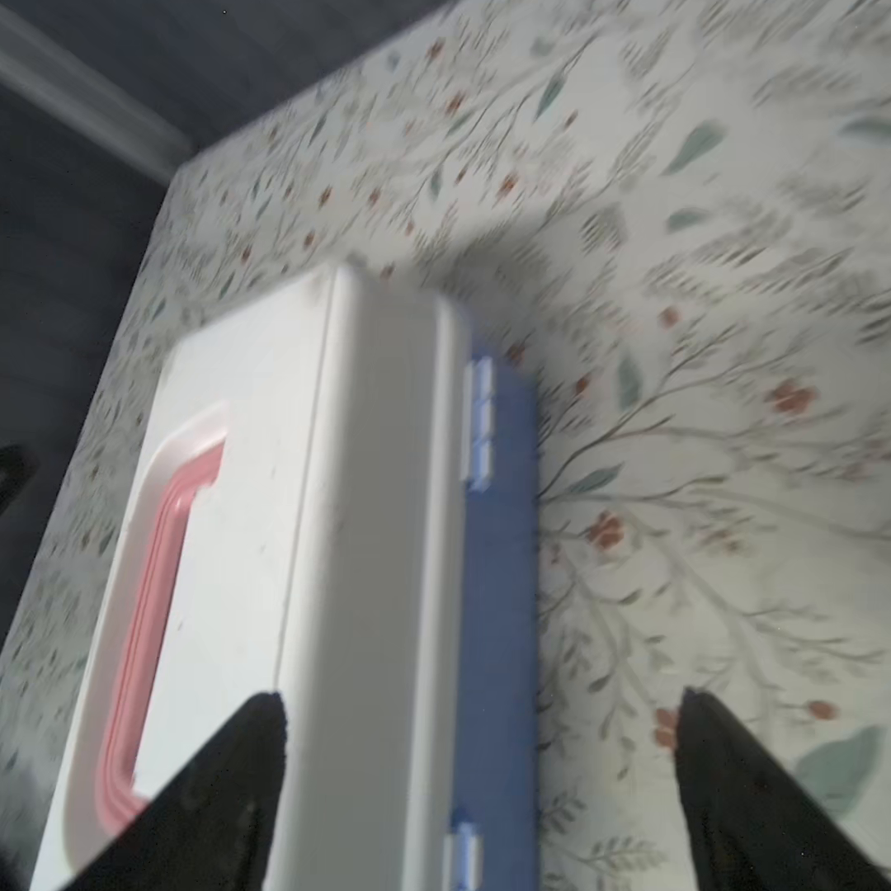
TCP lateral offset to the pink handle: left 11.3 centimetres
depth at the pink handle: 23.1 centimetres
